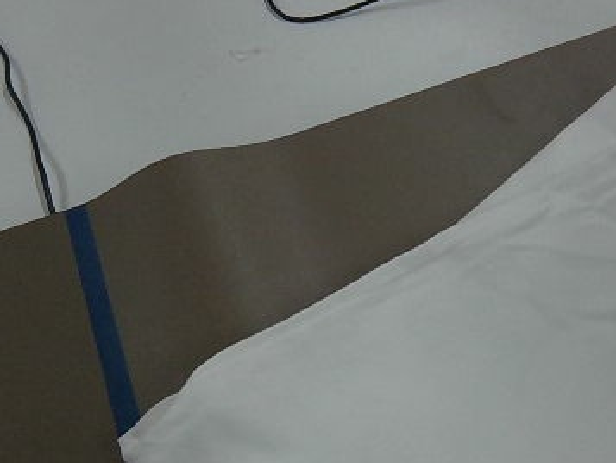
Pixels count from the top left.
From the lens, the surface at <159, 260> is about 35 cm away.
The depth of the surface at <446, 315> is 32 cm.
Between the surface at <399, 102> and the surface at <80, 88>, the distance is 27 cm.
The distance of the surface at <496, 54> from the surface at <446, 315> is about 28 cm.
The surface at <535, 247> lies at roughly 34 cm from the camera.
